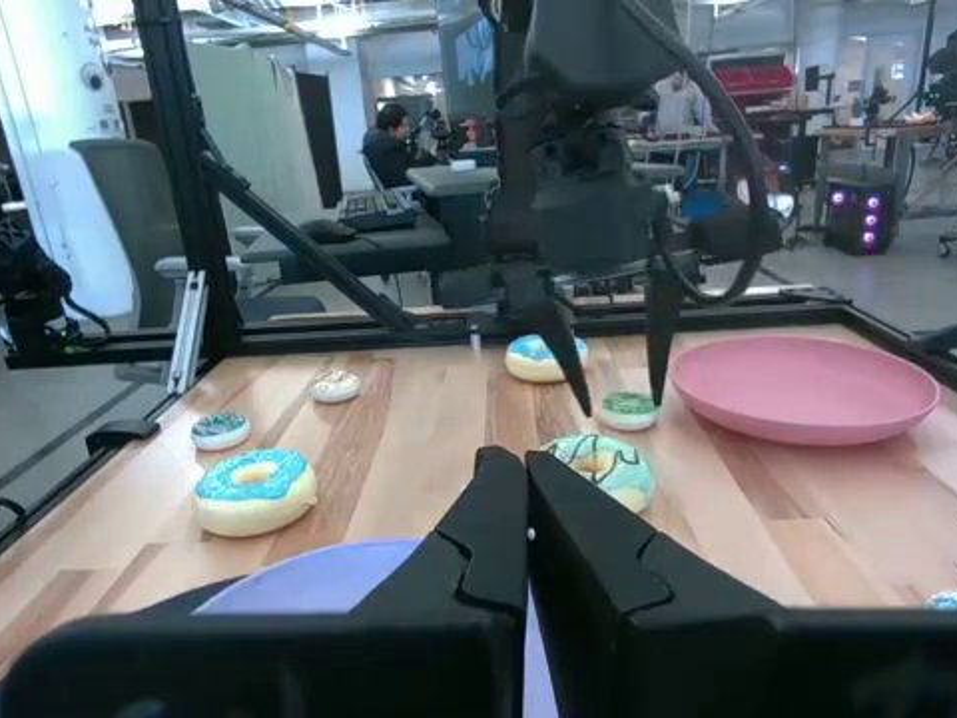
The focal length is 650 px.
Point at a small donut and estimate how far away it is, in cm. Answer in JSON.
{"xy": [222, 429], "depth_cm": 54.2}
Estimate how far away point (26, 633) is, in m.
0.35
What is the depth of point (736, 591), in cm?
6.2
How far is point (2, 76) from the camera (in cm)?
218.4
